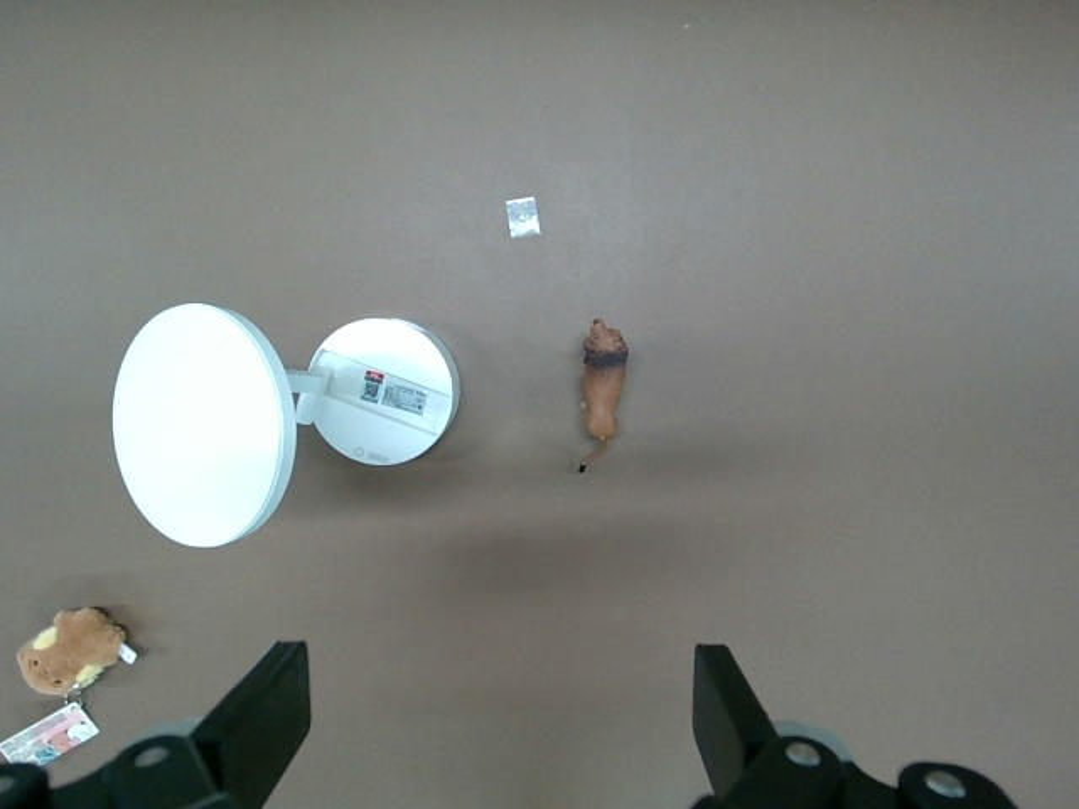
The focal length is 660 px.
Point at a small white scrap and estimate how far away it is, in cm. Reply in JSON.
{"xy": [523, 214], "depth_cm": 52.7}
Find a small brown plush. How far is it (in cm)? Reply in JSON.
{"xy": [69, 656], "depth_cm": 54.3}
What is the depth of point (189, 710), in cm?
58.9
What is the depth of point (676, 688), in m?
0.581
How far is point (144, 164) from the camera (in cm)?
52.4
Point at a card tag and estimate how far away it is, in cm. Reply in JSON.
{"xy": [64, 728], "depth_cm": 58.4}
